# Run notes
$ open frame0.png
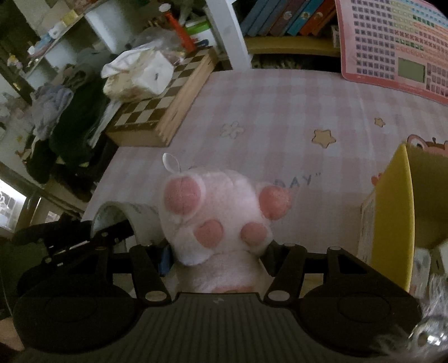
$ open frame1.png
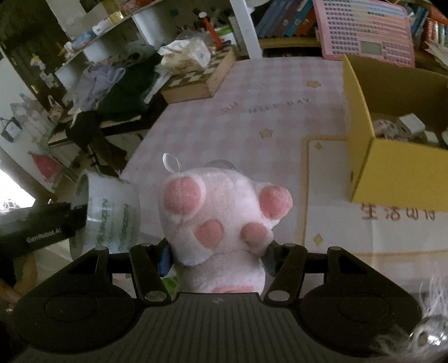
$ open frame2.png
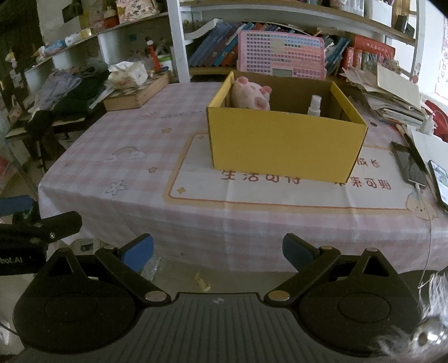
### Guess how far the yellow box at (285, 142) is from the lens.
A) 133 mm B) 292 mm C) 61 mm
B) 292 mm

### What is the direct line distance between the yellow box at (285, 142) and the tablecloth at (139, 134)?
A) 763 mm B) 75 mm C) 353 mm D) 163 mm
C) 353 mm

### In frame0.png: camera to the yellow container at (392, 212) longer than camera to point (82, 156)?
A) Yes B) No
B) No

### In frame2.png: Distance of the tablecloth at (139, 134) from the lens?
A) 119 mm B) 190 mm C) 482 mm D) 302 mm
C) 482 mm

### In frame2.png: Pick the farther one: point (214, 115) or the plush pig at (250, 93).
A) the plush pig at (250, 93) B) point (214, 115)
A) the plush pig at (250, 93)

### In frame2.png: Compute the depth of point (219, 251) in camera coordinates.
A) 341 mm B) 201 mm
A) 341 mm

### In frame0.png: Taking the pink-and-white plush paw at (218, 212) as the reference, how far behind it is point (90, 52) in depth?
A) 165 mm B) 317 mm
B) 317 mm

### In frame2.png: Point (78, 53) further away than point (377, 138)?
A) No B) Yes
B) Yes

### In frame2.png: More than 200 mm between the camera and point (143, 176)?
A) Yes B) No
A) Yes

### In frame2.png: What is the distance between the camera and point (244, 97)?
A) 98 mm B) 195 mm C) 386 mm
C) 386 mm

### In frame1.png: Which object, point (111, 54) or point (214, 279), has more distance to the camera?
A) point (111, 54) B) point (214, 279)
A) point (111, 54)

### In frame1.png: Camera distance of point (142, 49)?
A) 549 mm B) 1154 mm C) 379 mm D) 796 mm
A) 549 mm

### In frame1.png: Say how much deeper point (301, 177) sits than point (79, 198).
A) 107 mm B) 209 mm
A) 107 mm

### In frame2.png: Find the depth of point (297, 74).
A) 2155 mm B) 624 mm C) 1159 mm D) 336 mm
B) 624 mm

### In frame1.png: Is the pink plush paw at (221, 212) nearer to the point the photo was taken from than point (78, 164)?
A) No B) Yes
B) Yes

